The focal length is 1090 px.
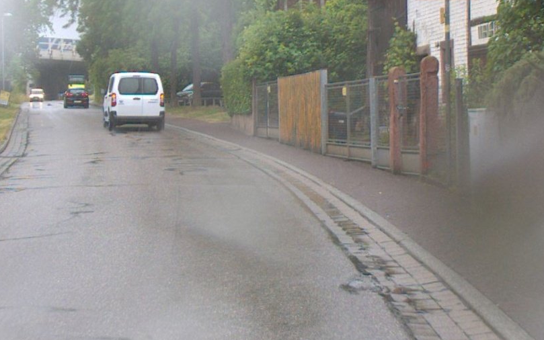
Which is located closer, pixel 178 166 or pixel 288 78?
pixel 178 166

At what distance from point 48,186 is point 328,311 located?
369 inches

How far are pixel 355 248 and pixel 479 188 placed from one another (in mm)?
2205

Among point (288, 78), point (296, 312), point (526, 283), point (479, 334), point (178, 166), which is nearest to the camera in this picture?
point (479, 334)

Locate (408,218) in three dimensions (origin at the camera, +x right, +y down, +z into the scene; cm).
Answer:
(145, 49, 1161)

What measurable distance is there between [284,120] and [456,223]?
15.4 metres

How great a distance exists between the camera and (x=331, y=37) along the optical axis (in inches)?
1206

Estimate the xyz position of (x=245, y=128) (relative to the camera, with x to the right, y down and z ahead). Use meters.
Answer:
(-0.78, -1.19, 32.13)

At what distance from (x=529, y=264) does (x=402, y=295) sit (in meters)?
1.30

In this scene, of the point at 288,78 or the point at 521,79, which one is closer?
the point at 521,79

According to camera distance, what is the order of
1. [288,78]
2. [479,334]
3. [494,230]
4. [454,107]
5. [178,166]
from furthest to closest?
1. [288,78]
2. [178,166]
3. [454,107]
4. [494,230]
5. [479,334]

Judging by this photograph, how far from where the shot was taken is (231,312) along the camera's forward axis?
715 centimetres

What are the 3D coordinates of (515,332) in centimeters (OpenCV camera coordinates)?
(144, 91, 652)

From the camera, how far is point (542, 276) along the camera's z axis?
8037 millimetres

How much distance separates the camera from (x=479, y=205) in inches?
460

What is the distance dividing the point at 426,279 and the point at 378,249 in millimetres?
1458

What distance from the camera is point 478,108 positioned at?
11.4m

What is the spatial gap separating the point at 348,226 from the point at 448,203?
185cm

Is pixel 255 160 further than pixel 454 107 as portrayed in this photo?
Yes

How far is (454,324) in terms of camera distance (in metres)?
6.89

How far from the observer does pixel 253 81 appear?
30.3m

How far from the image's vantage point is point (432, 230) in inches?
416

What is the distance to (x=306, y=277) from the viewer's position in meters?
8.43
